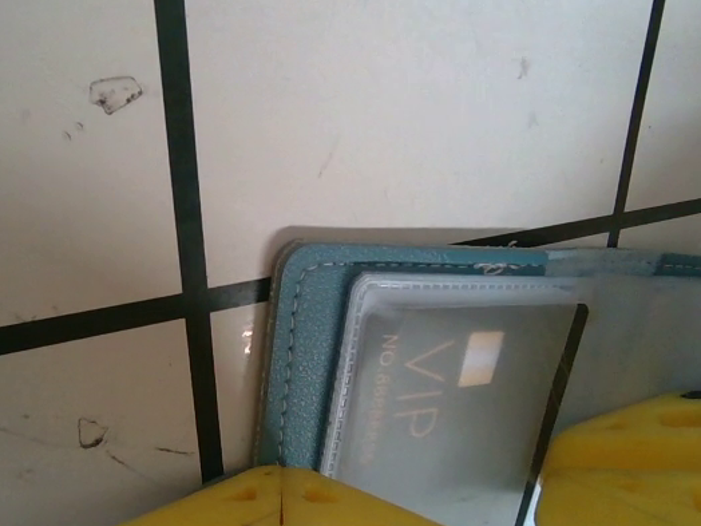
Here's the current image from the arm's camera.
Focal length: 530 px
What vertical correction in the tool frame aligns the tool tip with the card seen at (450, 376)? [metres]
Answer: 0.014 up
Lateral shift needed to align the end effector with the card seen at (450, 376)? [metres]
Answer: 0.032 right
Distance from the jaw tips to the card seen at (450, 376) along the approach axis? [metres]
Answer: 0.015
